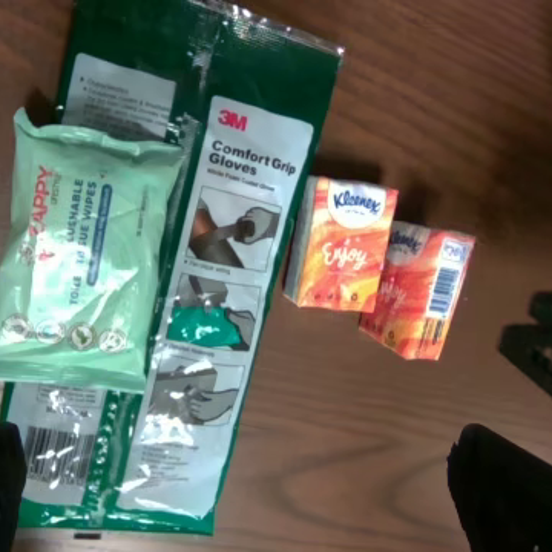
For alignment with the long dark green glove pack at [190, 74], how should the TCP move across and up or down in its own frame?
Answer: 2.2 cm to the left, 5.4 cm up
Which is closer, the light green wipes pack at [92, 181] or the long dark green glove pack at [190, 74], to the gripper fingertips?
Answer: The light green wipes pack
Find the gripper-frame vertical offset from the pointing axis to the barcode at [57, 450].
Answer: 13.2 cm down
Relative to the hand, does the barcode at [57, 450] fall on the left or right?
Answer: Left
